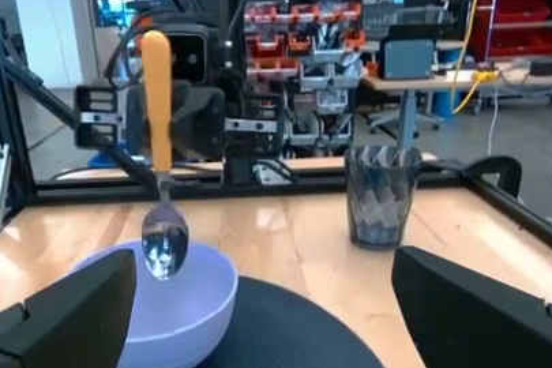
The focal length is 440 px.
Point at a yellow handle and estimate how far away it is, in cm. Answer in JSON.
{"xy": [156, 44], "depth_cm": 27.5}
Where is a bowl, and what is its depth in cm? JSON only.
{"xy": [183, 304], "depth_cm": 41.9}
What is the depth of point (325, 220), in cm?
62.6
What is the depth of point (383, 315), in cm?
42.6
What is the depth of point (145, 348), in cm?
29.9
